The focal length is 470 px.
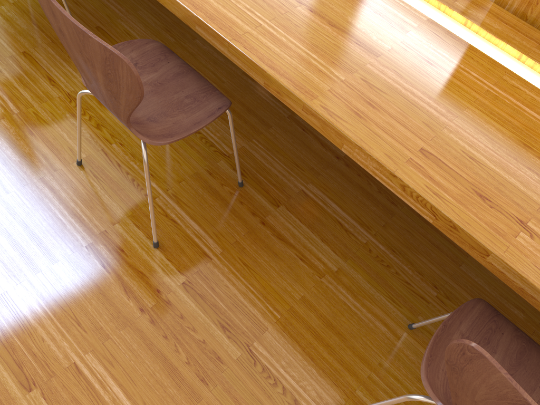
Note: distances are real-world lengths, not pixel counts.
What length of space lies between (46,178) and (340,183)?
1.00m

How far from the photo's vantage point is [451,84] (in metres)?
1.13

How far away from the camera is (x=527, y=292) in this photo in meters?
0.87

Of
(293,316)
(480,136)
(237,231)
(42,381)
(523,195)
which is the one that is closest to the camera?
(523,195)

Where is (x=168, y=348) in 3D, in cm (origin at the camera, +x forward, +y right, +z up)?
(128, -28, -40)

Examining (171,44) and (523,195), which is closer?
(523,195)

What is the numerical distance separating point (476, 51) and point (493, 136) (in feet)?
0.98

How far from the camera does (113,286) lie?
136cm

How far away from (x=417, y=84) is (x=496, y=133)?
21cm

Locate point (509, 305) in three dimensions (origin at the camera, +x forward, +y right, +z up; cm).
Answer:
(151, 77, -33)

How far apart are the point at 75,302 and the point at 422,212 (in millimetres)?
967

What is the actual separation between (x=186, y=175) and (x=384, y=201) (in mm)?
705

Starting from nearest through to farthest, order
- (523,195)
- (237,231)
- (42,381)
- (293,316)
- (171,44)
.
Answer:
(523,195) < (42,381) < (293,316) < (237,231) < (171,44)

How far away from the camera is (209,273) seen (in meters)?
1.42

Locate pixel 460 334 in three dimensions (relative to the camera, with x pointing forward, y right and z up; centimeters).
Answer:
(101, 41, -28)

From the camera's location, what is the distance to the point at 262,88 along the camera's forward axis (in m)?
1.90

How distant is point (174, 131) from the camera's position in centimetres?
121

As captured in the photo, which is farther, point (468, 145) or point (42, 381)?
point (42, 381)

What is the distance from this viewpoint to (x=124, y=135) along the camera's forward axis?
1.67 metres

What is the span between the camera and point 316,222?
1.58 m

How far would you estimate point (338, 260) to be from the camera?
1.51m

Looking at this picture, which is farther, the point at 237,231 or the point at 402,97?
the point at 237,231

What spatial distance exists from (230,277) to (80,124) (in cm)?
64
